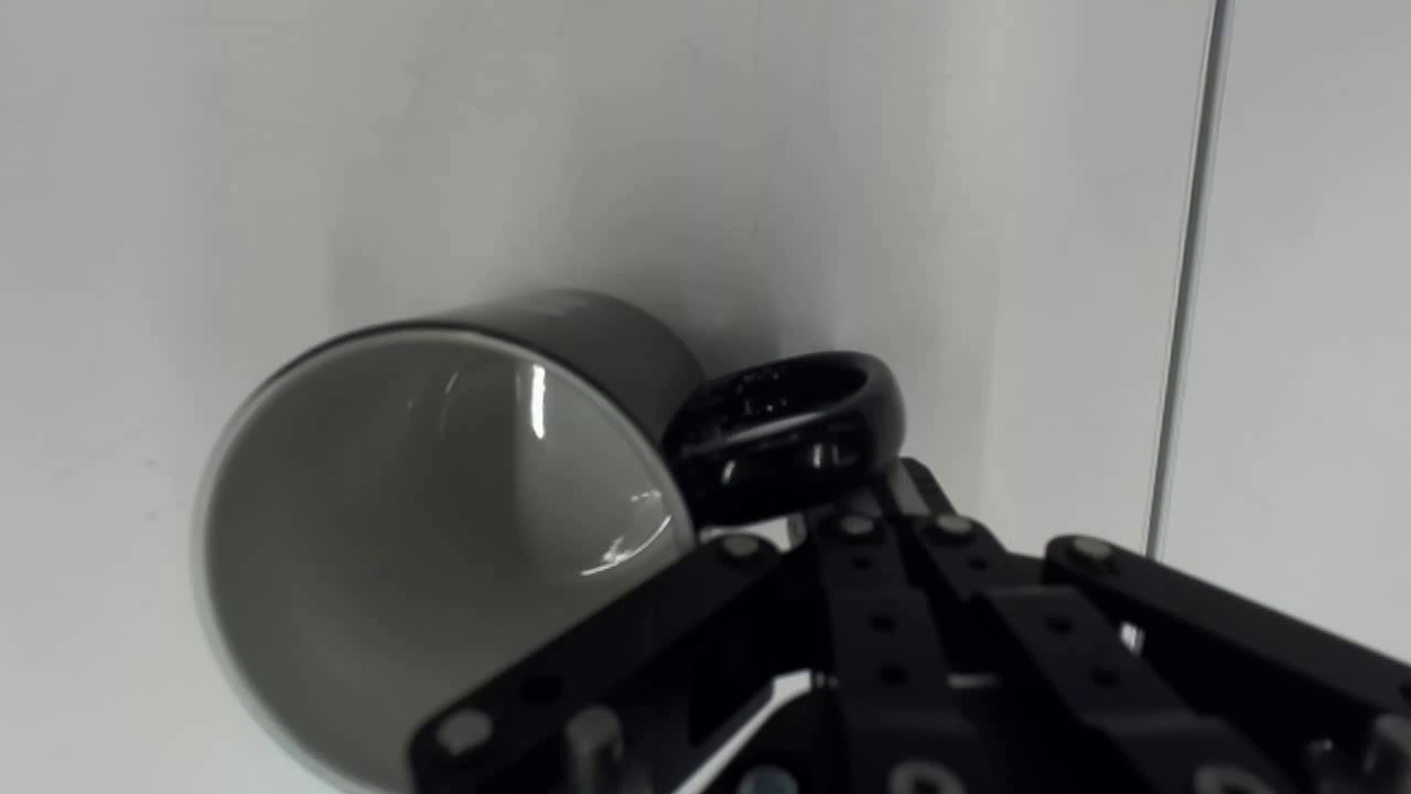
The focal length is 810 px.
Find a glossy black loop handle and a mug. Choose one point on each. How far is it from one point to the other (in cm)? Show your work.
Glossy black loop handle: at (786, 428), depth ≈ 14.8 cm
Mug: at (443, 503), depth ≈ 21.4 cm
Offset across the image ≈ 8.7 cm
Depth offset = 21.4 - 14.8 = 6.6 cm
Distance = √(offset across the image² + depth offset²) = √(8.7² + 6.6²) = 10.9 cm
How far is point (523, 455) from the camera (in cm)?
22.2
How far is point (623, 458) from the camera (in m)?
0.222
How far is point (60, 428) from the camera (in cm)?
23.0
